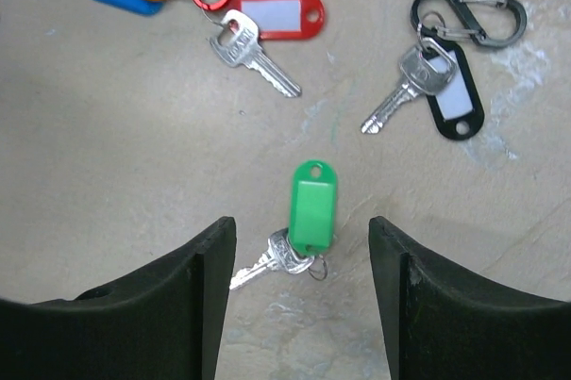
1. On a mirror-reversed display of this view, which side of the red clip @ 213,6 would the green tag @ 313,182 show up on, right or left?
left
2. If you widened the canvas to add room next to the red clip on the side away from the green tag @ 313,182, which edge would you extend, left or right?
left
